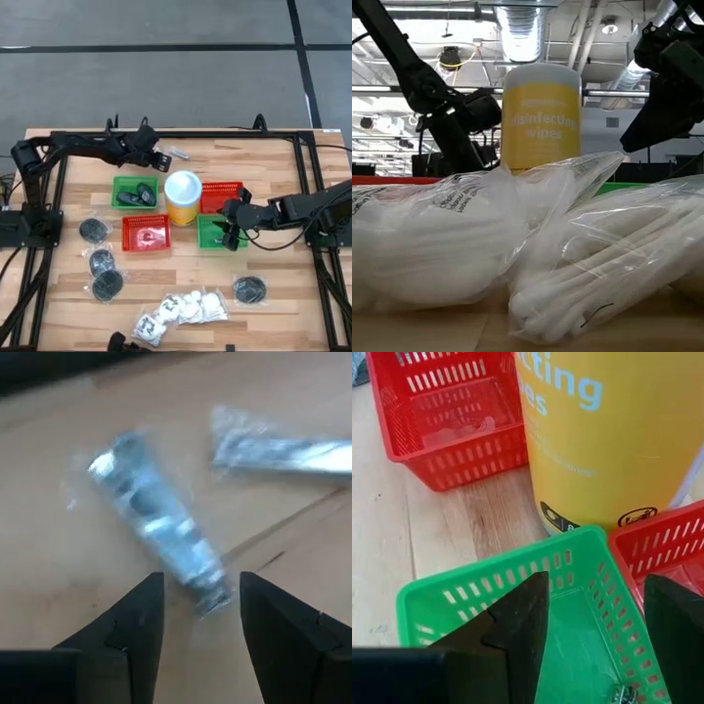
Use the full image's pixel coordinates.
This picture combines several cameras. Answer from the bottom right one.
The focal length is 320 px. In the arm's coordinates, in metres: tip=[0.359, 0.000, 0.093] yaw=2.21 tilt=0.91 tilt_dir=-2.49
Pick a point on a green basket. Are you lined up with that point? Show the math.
Green basket: at (576, 582)
Where the gripper would land, going straight down: (583, 645)
Gap right in the picture ≈ -0.004 m
Gap up in the picture ≈ 0.039 m
Picture right, in the arm's axes = (cos(yaw), sin(yaw)) = (cos(2.21), sin(2.21)) = (-0.597, 0.803)
Picture up, in the arm's axes = (-sin(yaw), cos(yaw)) = (-0.803, -0.597)
Move = gap right * picture right + gap up * picture up = -0.004 * (-0.597, 0.803) + 0.039 * (-0.803, -0.597) = (-0.029, -0.026) m
New position = tip + move = (0.359, 0.000) + (-0.029, -0.026) = (0.330, -0.026) m
Length of the move = sqrt((-0.029)^2 + (-0.026)^2) = 0.039 m
Lined up (within 0.02 m)? 0.039 >= 0.02, so no
